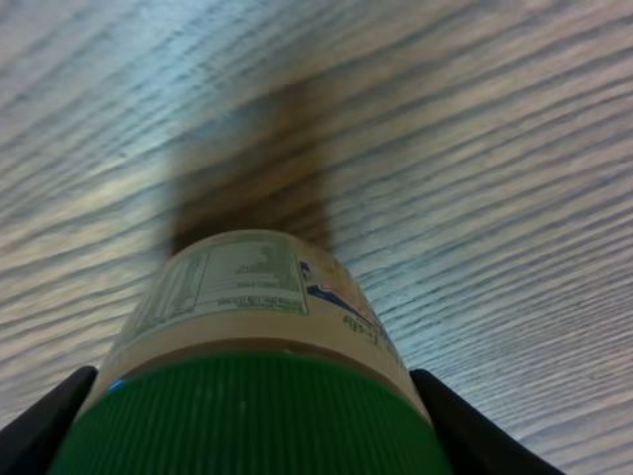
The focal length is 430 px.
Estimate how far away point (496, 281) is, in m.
0.145
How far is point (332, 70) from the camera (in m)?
0.121
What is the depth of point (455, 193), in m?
0.134
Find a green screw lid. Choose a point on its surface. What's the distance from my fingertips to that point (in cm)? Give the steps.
Where the fingertips would meet: pixel (264, 392), depth ≈ 9.5 cm
Green screw lid: pixel (235, 411), depth ≈ 5.7 cm
Forward = object depth - fingertip depth = 5.7 - 9.5 = -3.8 cm
Right of the fingertips ≈ -0.4 cm
Down from the fingertips ≈ -1.2 cm
Total distance = sqrt(forward^2 + right^2 + down^2) = sqrt((-3.8)^2 + (-0.4)^2 + (-1.2)^2) = 4.0 cm
